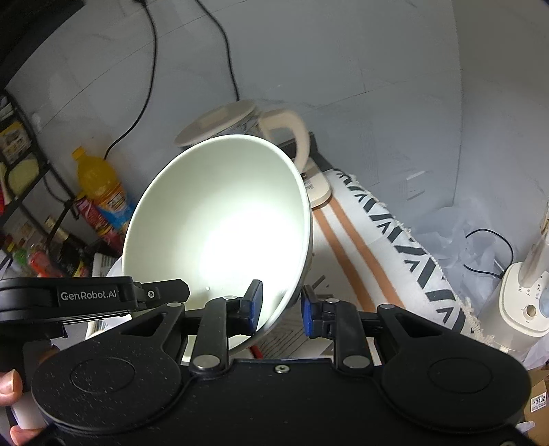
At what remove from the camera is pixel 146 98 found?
0.414 m

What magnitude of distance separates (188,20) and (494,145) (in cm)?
87.7

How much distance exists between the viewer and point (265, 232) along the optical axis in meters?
0.183

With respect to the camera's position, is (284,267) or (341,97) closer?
(284,267)

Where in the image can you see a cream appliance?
(522, 302)

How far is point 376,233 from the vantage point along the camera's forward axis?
36.7 centimetres

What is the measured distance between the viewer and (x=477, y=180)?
705 mm

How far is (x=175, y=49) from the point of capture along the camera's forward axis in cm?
37.5

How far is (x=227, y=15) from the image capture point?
358 mm

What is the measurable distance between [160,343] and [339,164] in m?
0.656

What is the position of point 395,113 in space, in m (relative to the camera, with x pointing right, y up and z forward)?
(0.309, 0.310, 0.594)

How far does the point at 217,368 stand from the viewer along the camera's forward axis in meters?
0.053

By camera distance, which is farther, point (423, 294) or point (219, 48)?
point (219, 48)

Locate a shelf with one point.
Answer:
(21, 172)

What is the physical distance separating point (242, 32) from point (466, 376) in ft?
1.837

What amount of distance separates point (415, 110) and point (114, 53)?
761mm

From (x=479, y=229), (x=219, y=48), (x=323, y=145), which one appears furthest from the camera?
(x=479, y=229)

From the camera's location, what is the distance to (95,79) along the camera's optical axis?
0.351m

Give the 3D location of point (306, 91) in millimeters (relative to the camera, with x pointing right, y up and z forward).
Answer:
(55, 303, 508)
